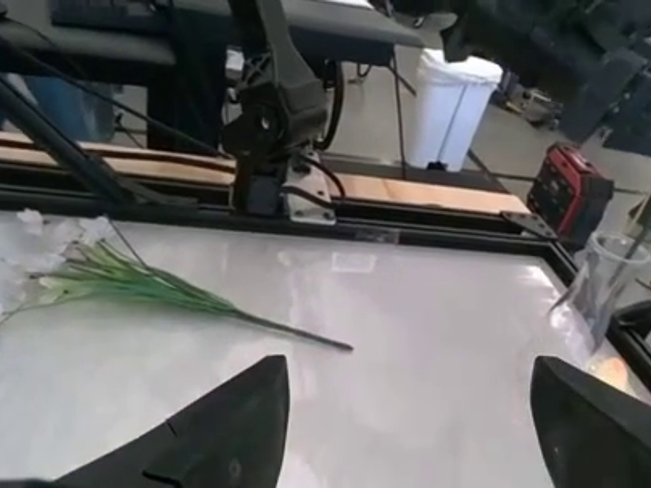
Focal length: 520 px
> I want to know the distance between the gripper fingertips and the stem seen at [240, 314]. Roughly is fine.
0.36 meters.
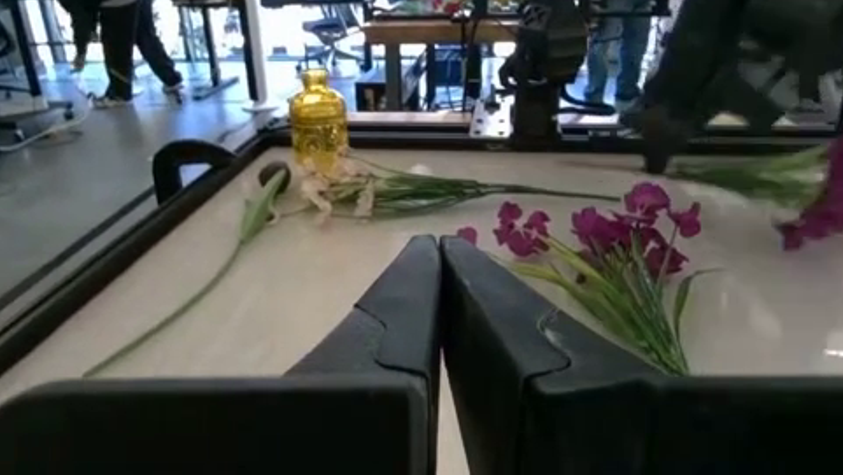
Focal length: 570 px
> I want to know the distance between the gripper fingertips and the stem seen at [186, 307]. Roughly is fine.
0.37 meters.
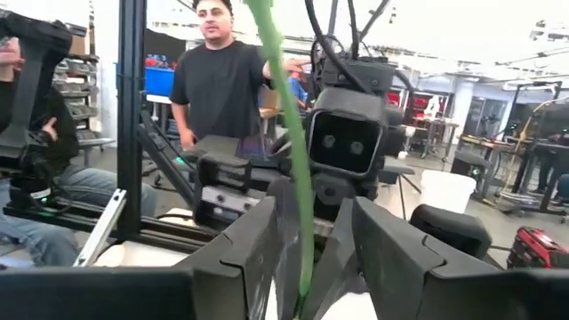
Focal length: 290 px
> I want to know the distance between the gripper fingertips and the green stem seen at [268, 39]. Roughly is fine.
0.06 meters.
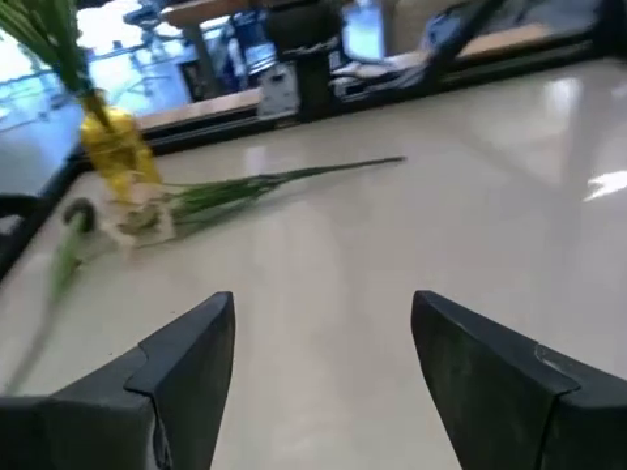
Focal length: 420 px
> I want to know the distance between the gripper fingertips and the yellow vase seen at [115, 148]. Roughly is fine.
0.43 meters.
